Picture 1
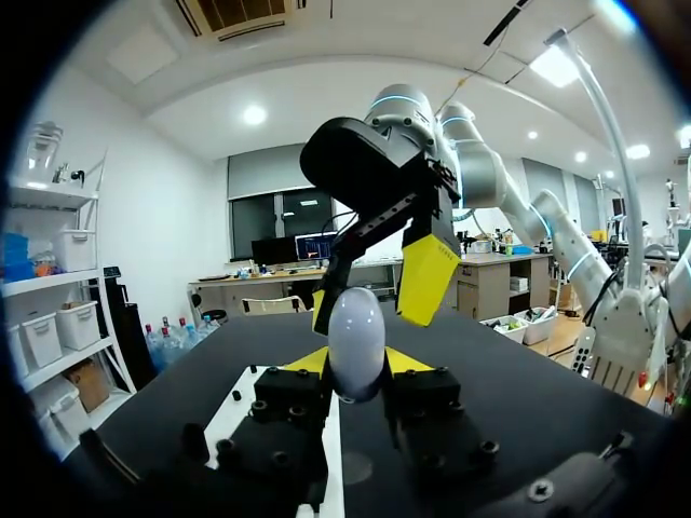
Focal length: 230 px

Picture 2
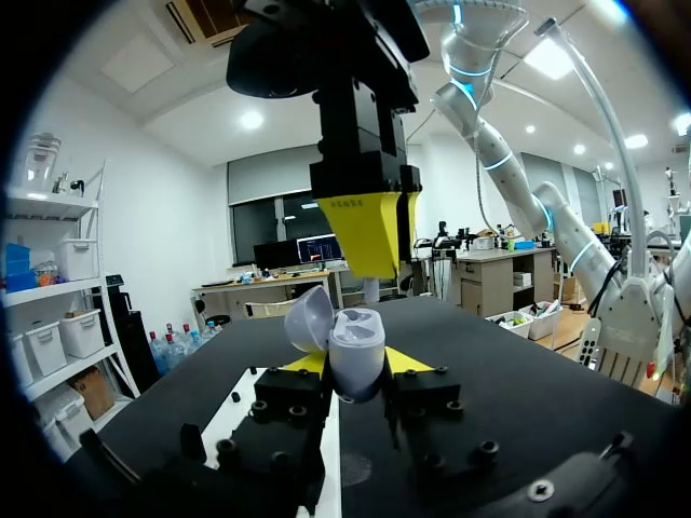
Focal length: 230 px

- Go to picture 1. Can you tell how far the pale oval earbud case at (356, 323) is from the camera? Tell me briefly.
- I'd estimate 0.09 metres.
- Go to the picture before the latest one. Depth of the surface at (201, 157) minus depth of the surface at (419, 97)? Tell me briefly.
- I'd say 2.16 metres.
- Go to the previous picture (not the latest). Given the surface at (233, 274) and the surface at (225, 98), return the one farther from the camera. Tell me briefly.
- The surface at (233, 274) is the more distant one.
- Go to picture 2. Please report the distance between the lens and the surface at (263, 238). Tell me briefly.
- Its depth is about 3.04 metres.
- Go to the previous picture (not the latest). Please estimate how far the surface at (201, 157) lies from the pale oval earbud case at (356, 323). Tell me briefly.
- Straight line: 3.52 metres.
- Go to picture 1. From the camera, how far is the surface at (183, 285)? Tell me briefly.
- I'd estimate 2.05 metres.
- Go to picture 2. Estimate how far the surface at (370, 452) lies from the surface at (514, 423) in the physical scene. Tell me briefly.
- They're about 0.15 metres apart.
